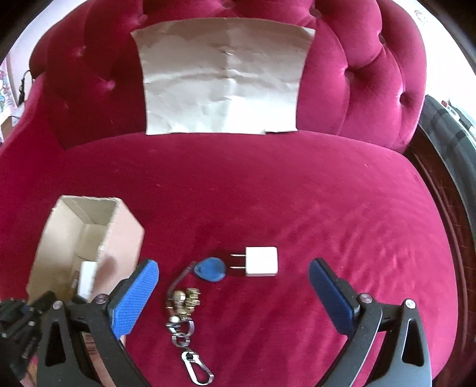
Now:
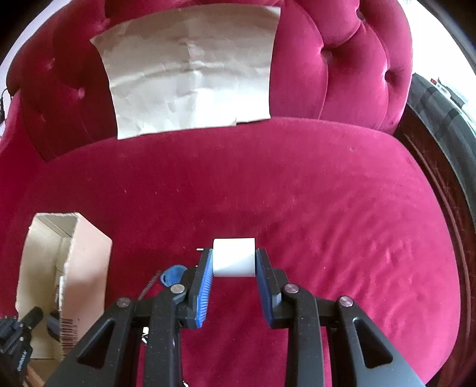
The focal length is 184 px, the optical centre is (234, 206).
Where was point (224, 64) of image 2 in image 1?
[258, 76]
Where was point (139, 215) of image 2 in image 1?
[173, 209]
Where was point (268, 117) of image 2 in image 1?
[295, 129]
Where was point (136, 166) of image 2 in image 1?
[168, 162]
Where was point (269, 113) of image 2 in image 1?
[295, 126]
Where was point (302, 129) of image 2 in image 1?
[324, 144]
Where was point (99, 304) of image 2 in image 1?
hidden
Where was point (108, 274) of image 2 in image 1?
[138, 262]
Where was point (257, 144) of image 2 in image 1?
[285, 154]
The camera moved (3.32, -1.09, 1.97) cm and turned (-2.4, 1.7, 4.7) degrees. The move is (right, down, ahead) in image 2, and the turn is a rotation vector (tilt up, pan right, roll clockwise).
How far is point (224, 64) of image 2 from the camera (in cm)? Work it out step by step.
In image 1: (258, 76)
Lens distortion: too large to triangulate
Depth ~ 24.4 cm
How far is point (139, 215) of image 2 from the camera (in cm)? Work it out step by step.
In image 1: (173, 209)
Lens distortion: too large to triangulate
Depth ~ 21.0 cm
